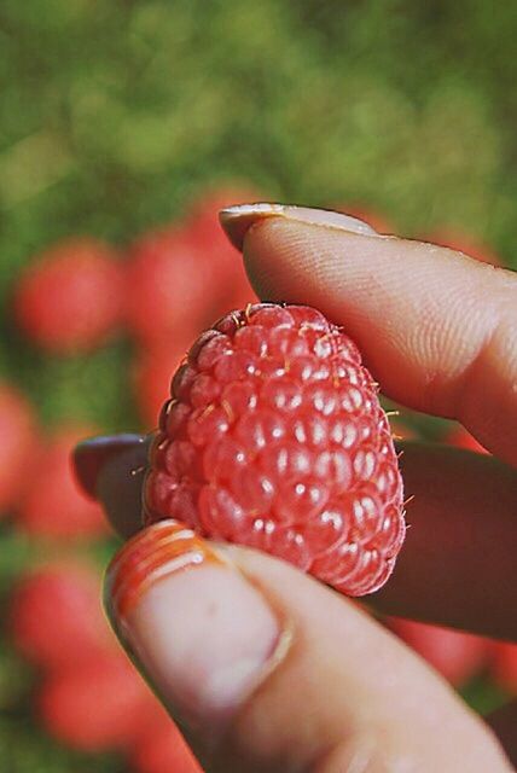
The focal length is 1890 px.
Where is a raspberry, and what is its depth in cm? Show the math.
Position in the image: (282, 447)
Endpoints: (204, 333), (378, 587)
Span in the image = √((378 − 204)² + (587 − 333)²) = 308 px
Physical span ≈ 2.7 cm
Depth = focal length × physical span / span in the image = 1890 × 2.7 / 308 = 16.6 cm
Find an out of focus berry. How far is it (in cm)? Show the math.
Position in the image: (70, 296)
Endpoints: (38, 344), (106, 245)
Span in the image = √((106 − 38)² + (344 − 245)²) = 120 px
Physical span ≈ 1.8 cm
Depth = focal length × physical span / span in the image = 1890 × 1.8 / 120 = 28.4 cm
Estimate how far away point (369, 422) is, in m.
0.170
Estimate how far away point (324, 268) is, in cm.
19.2
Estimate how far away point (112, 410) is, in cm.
28.2
